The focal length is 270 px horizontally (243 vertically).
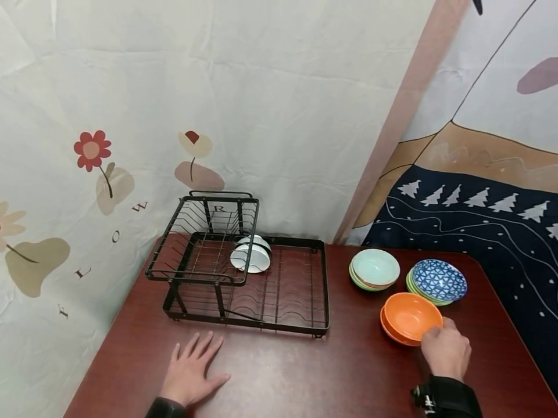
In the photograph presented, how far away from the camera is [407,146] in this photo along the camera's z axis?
606 mm

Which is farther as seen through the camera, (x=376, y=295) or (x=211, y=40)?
(x=376, y=295)

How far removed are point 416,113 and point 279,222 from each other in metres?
0.453

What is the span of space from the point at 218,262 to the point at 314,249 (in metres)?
0.356

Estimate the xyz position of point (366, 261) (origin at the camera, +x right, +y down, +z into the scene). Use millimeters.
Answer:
(226, 152, 729)

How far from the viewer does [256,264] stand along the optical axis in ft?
2.528

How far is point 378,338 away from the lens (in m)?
0.673

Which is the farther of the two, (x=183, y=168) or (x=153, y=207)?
(x=153, y=207)

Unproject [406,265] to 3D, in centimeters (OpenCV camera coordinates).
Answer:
(36.6, 18.1, 81.8)

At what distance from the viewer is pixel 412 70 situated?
0.467m

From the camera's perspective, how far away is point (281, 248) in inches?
33.90

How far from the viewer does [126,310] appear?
2.243ft

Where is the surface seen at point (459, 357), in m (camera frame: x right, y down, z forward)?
(0.321, 0.297, 0.517)

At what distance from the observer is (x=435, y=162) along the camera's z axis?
61.2 cm

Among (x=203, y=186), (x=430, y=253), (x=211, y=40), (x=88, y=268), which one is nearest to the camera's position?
(x=211, y=40)

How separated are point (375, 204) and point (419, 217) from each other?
11.9 centimetres

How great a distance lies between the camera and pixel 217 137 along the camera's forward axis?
60.7 cm

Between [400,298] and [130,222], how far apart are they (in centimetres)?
73.7

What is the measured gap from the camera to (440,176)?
2.143 ft

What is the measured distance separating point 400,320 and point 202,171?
61.3cm

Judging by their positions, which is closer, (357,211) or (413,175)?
(413,175)

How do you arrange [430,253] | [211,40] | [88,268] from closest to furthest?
1. [211,40]
2. [88,268]
3. [430,253]

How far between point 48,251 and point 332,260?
722 millimetres
